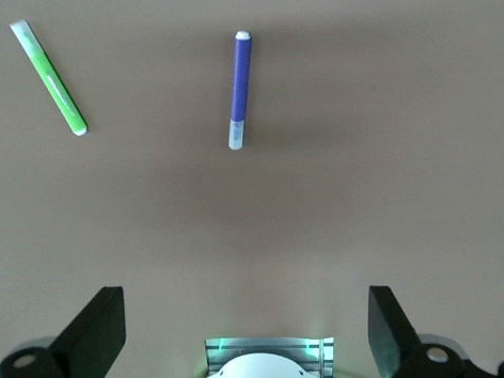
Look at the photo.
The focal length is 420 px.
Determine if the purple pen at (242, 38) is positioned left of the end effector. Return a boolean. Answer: true
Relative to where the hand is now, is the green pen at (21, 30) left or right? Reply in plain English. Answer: To bring the tool in line with the green pen at (21, 30), nudge it left.
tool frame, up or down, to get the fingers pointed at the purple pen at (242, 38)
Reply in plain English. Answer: For pointing at the purple pen at (242, 38), the required vertical shift in the gripper's own frame is up.
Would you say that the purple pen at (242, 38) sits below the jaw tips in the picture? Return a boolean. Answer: False.
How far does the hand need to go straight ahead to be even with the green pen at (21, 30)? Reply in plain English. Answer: The approach-axis offset between the TCP and the green pen at (21, 30) is 27.6 cm.
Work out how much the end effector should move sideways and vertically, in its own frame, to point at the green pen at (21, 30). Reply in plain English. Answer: The alignment correction needed for the green pen at (21, 30) in the gripper's own frame is 25.1 cm to the left and 15.2 cm up.
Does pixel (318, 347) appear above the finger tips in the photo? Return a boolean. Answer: False.
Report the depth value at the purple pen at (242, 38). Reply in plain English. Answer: Looking through the camera, the purple pen at (242, 38) is about 42.3 cm away.
